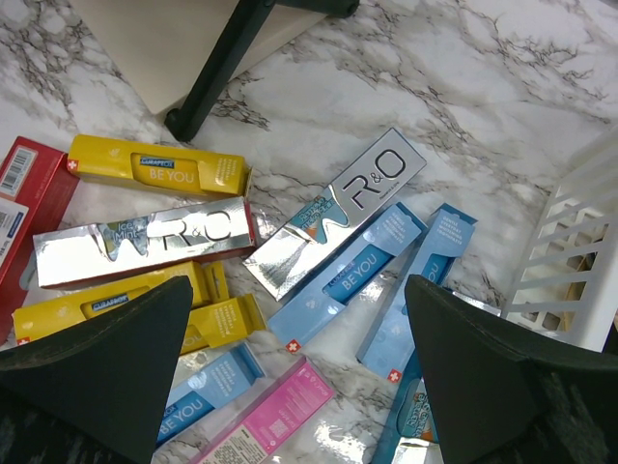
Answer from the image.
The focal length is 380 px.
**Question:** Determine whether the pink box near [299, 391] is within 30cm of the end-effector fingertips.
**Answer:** yes

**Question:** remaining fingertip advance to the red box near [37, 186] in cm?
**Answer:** approx. 16.8cm

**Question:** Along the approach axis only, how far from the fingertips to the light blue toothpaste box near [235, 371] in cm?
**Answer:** approx. 3.8cm

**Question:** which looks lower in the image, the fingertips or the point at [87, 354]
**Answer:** the point at [87, 354]

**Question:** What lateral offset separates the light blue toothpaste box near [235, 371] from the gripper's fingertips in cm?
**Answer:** left: 5.9cm

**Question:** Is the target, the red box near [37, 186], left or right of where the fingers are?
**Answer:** left

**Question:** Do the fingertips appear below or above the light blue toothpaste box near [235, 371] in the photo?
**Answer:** above

